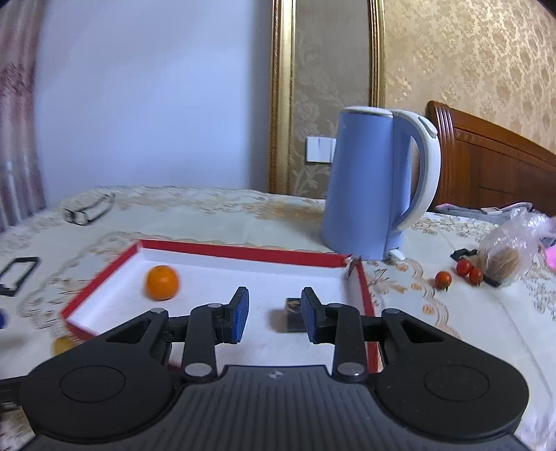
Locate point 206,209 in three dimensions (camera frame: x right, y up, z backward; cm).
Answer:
(-15.7, 5.0, -58.1)

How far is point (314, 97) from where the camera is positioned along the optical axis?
32.27 inches

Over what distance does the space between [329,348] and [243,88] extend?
0.937 m

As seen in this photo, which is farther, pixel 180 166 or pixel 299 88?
pixel 180 166

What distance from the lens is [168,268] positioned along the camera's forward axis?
0.296 meters

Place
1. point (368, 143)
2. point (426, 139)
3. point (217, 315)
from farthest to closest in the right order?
point (368, 143)
point (426, 139)
point (217, 315)

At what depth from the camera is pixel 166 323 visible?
0.277 feet

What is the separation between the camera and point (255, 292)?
0.316 m

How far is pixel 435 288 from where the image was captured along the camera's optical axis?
0.319 m

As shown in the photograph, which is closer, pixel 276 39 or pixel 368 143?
pixel 368 143

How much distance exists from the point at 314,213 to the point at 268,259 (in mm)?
255

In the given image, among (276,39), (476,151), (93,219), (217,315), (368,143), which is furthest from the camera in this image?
(476,151)

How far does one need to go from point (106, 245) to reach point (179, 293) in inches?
8.91

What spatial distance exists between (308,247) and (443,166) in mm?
778

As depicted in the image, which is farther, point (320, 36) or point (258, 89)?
point (258, 89)

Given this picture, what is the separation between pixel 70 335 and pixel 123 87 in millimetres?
1056

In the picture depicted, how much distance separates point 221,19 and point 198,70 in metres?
0.240

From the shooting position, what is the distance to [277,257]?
0.346 metres

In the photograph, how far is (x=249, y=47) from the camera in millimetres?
809

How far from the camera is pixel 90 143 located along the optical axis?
931 mm

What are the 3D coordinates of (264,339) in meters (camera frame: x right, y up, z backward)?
(-0.010, -0.110, -0.249)

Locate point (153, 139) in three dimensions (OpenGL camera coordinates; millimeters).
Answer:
(-504, 380, -949)

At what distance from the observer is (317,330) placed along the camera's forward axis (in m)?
0.094
